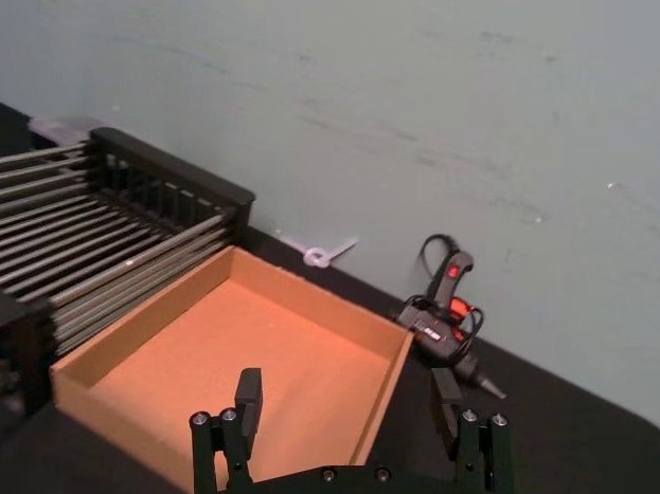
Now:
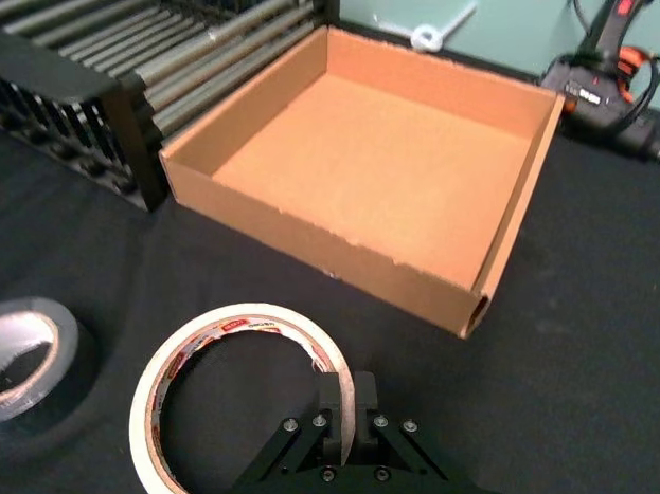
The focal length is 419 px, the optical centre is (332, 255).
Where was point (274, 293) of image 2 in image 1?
out of view
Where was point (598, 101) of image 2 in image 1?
[438, 337]
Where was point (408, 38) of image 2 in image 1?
[302, 254]
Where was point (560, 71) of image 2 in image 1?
[412, 310]
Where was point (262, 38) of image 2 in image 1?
[173, 259]
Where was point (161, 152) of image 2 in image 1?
[51, 366]
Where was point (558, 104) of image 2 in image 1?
[409, 338]
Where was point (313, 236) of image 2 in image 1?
[185, 463]
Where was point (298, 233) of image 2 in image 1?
[171, 458]
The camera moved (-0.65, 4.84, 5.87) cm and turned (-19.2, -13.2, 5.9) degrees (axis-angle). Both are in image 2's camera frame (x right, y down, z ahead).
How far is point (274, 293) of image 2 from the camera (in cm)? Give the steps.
Same point in image 1: out of view, so can't triangulate
Depth by eye ≈ 23.2 cm
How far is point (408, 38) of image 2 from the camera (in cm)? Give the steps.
Same point in image 1: (302, 254)
Lens distortion: small
Corrected for the turn = (302, 254) rotated by (19.2, 13.2, -5.9) degrees = (393, 105)
Disparity in y = 105 - 38 = 67 px
Pixels from centre = 105 - 255 = -150 px
Depth = (focal length * move down - pixels from centre * move ahead) / disparity = (419 * 4.84 - (-150) * 5.87) / 67 = (2027.96 - (-880.5)) / 67 = 2908.46 / 67 = 43.4 cm
